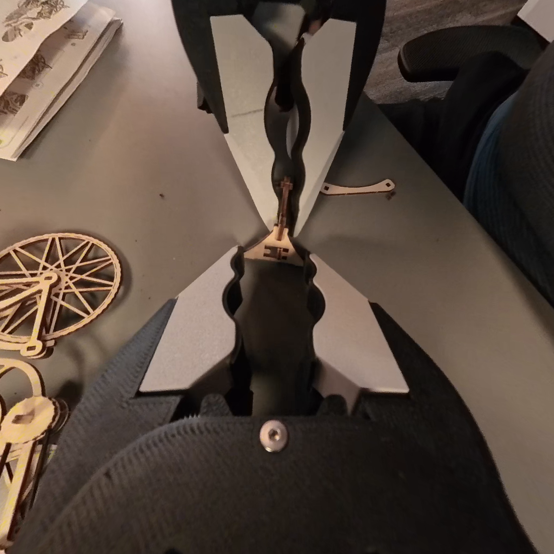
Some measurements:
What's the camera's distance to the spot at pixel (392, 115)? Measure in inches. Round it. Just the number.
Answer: 11
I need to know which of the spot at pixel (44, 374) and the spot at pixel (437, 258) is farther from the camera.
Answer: spot at pixel (437, 258)
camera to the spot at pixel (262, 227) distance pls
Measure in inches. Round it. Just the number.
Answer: 6
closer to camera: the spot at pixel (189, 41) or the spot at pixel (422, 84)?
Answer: spot at pixel (189, 41)
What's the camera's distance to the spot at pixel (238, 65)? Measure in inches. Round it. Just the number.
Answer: 4
